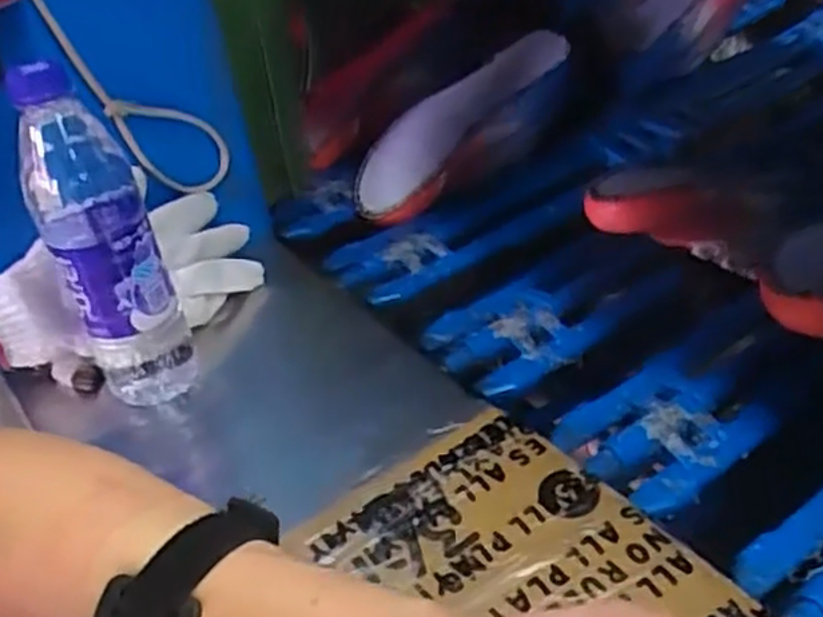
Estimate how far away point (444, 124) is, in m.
0.763
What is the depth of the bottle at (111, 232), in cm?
53.2
